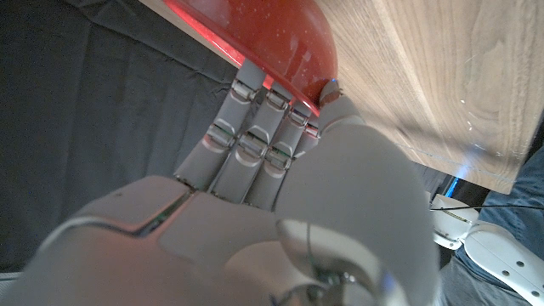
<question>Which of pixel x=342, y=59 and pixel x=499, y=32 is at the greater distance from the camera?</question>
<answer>Pixel x=342, y=59.</answer>
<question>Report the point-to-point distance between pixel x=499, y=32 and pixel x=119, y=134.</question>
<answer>32.6in.</answer>
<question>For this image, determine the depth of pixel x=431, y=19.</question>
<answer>6.4in.</answer>
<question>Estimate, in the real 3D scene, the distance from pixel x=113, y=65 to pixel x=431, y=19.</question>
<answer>29.0in.</answer>
